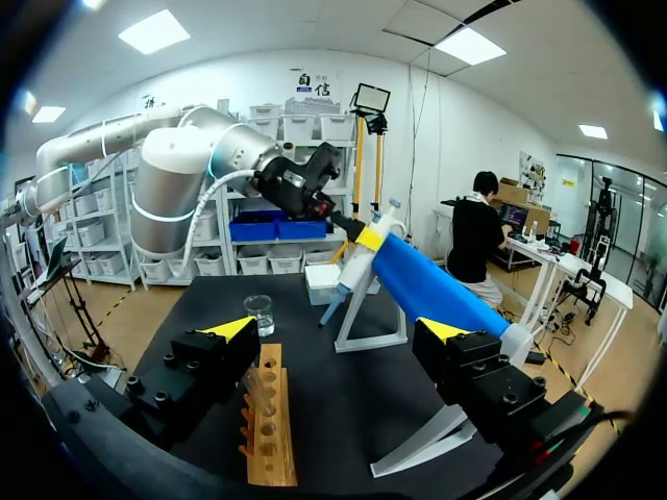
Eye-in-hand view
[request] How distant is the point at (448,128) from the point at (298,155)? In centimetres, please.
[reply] Straight line: 204 cm.
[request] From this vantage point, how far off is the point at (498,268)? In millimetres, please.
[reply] The camera is 2504 mm from the point at (498,268).
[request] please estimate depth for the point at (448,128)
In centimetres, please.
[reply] Approximately 237 cm.
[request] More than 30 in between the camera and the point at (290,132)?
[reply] yep
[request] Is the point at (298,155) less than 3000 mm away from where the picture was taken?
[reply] yep
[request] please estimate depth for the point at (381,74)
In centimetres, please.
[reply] Its depth is about 201 cm.
